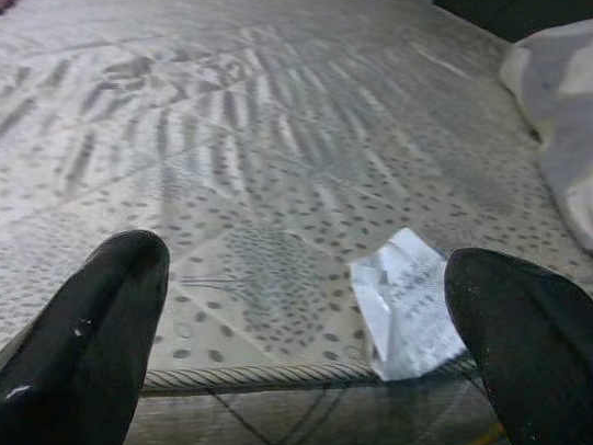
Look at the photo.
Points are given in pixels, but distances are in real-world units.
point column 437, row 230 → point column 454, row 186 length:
9 cm
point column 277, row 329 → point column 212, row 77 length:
41 cm
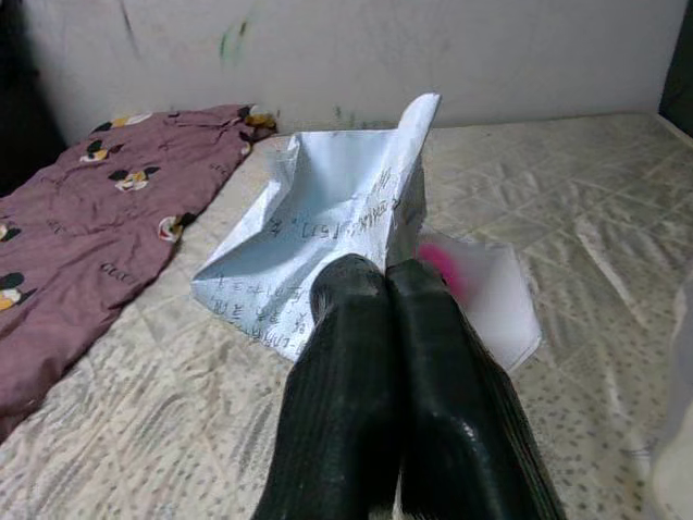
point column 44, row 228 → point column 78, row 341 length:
44 cm
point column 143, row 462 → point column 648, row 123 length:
120 cm
